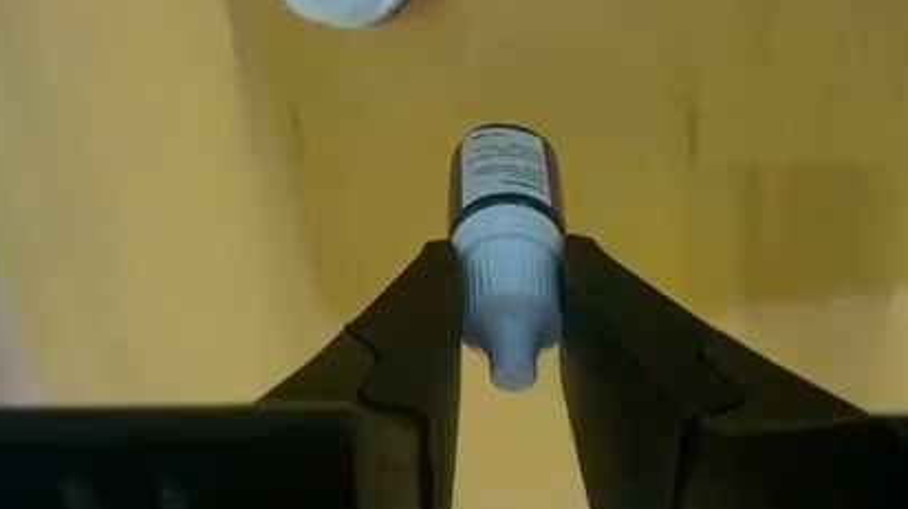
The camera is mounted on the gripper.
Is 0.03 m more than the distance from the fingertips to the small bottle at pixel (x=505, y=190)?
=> Yes
